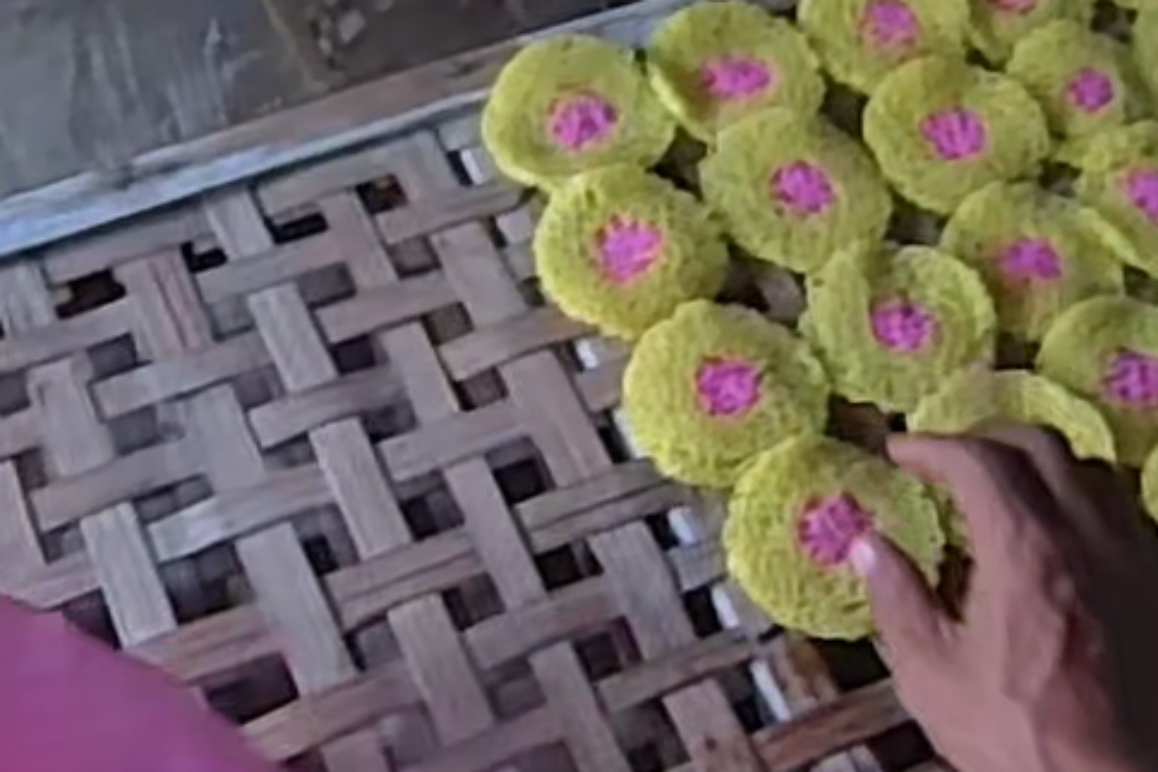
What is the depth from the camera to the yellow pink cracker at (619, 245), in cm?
68.5
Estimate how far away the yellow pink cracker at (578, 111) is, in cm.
72.5
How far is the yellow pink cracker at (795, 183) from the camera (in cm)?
71.5
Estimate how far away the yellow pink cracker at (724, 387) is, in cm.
65.7
